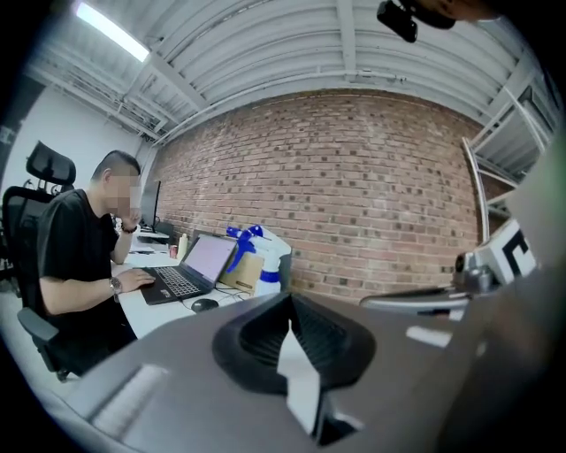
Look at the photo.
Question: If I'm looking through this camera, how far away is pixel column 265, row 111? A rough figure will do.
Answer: 1062 millimetres.

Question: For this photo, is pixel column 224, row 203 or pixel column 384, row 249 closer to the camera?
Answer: Pixel column 384, row 249.

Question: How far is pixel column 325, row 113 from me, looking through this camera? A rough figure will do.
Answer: 862 millimetres.

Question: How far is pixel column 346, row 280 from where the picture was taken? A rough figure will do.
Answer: 660 millimetres.

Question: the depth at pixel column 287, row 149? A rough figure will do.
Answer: 905 millimetres.

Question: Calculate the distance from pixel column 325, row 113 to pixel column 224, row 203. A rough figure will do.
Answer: 1093 millimetres.

